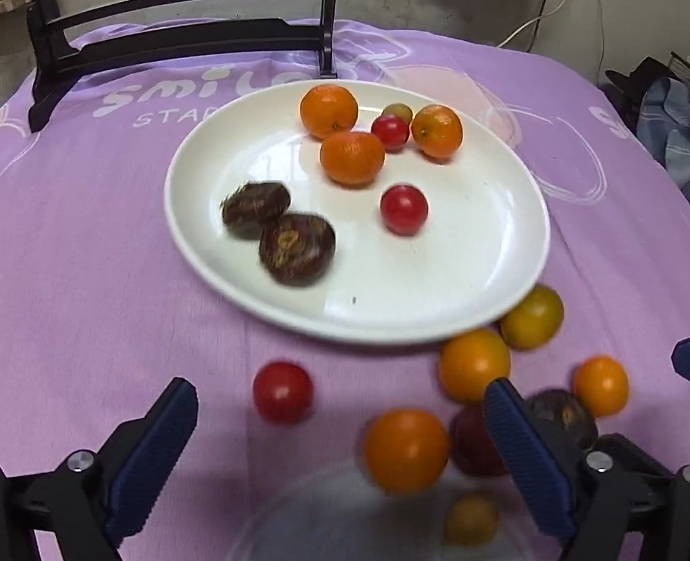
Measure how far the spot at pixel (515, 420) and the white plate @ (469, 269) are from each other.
roughly 15.1cm
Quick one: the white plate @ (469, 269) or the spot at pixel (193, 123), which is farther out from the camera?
the spot at pixel (193, 123)
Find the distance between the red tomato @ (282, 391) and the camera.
roughly 16.0cm
